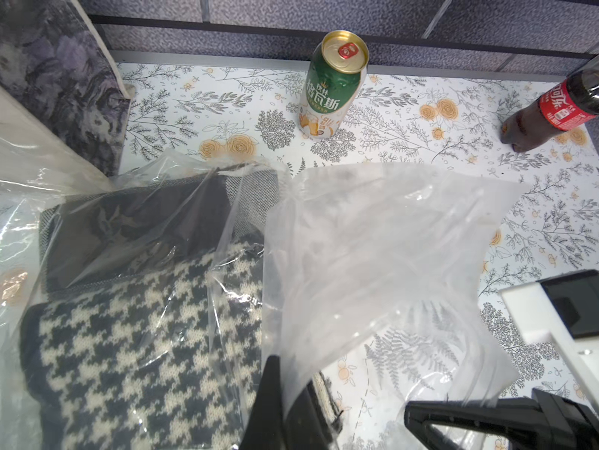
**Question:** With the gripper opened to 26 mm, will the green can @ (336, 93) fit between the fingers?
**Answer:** no

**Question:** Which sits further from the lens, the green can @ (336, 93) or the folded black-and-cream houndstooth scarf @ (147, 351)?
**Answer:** Ranking the folded black-and-cream houndstooth scarf @ (147, 351) and the green can @ (336, 93) by depth, the farther comes out as the green can.

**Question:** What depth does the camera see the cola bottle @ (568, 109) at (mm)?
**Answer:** The camera is separated from the cola bottle @ (568, 109) by 342 mm.

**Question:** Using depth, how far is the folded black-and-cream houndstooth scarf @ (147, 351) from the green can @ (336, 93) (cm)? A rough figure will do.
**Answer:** The folded black-and-cream houndstooth scarf @ (147, 351) and the green can @ (336, 93) are 30 cm apart.

